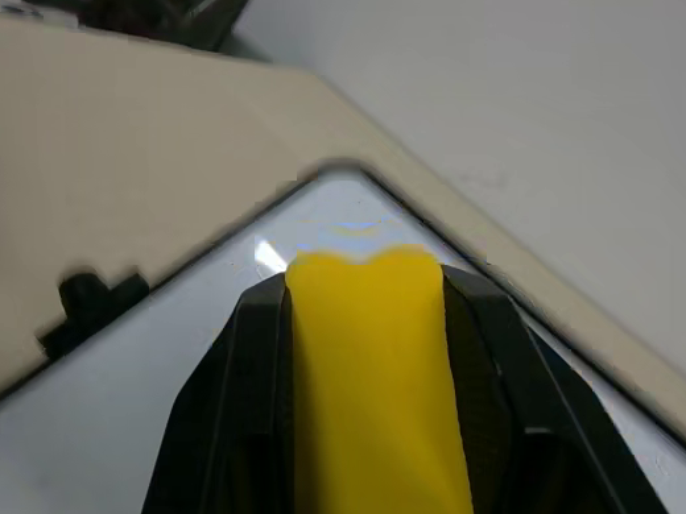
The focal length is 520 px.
1. Which of these is closer to the viewer: the spot at (310, 257) or the spot at (565, 388)?
spot at (565, 388)
2. Need depth of the small yellow rectangular eraser at (374, 402) from the camera. Report lengths in inches.
3.4
3. Give the depth of the spot at (437, 473) relative to the camera. Report lengths in inches.
3.2
4. Quick one: depth of the spot at (447, 410), in inches?
3.4
5. From the small yellow rectangular eraser at (374, 402), how far is the spot at (565, 388), in inches?
1.2
